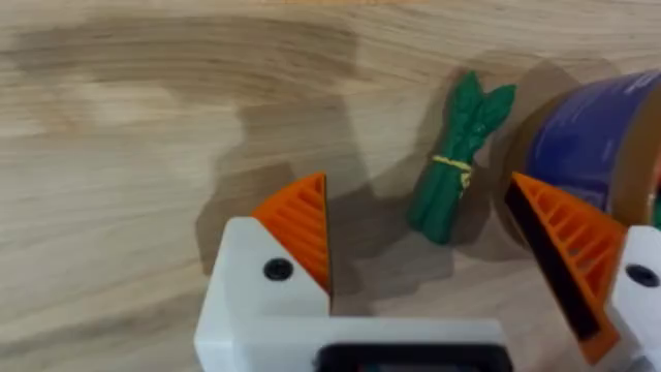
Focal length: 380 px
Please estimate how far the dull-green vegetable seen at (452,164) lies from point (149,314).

roughly 7.3in

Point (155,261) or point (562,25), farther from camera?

That's point (562,25).

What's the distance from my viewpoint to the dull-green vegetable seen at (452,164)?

Somewhere near 8.8in.

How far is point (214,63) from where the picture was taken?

Point (214,63) sits about 7.5in away.

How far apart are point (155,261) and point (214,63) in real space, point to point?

Straight line: 4.1in.

